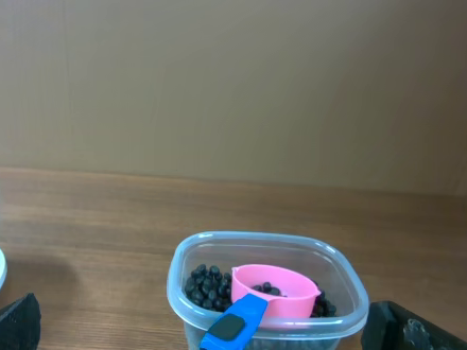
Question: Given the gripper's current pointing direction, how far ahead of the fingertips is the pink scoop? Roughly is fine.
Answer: ~5 in

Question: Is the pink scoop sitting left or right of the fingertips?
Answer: right

